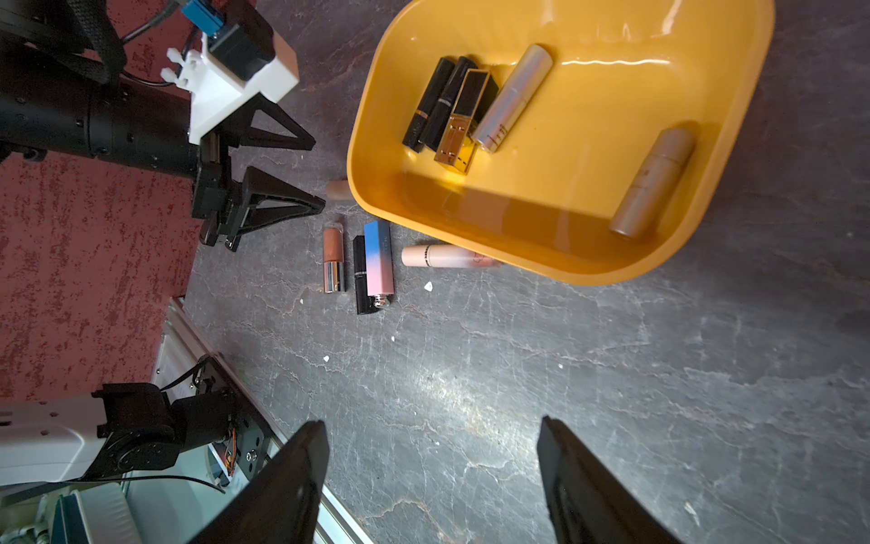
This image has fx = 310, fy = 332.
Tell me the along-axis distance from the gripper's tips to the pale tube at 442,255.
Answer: 176 mm
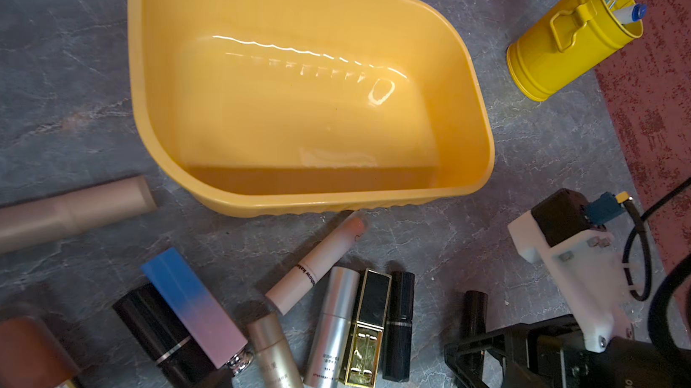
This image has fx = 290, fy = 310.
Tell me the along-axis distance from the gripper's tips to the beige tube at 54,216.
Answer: 71 mm
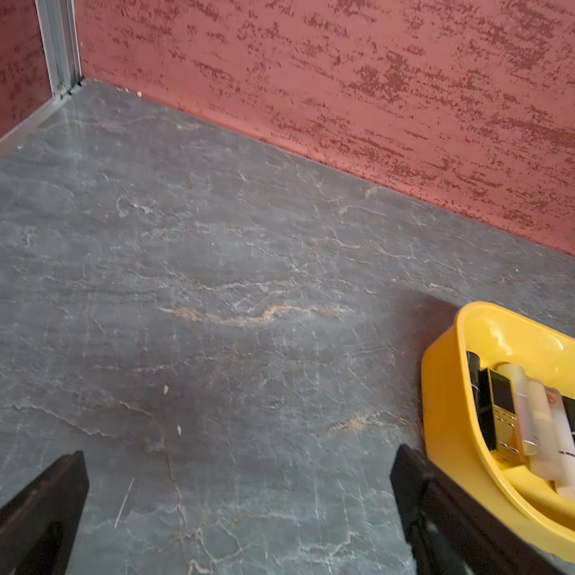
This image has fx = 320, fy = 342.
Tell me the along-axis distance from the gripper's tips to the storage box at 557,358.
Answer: 174 mm
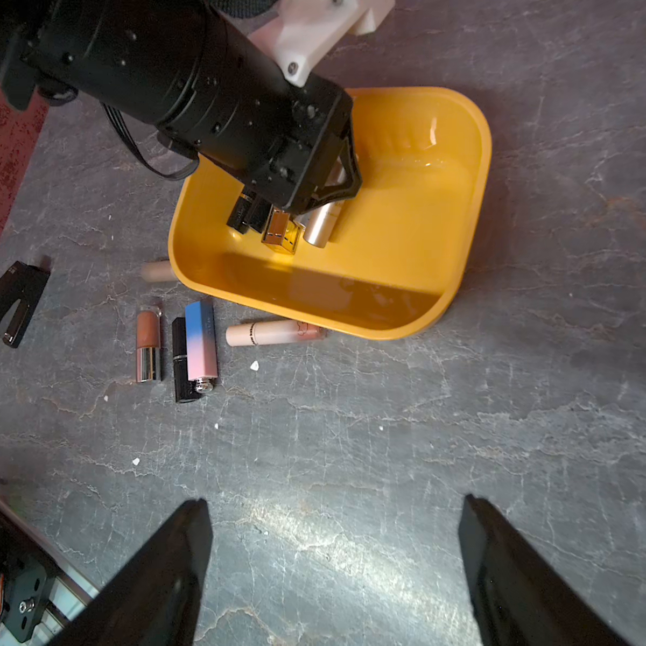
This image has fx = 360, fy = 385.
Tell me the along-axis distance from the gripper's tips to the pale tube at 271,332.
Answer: 210 mm
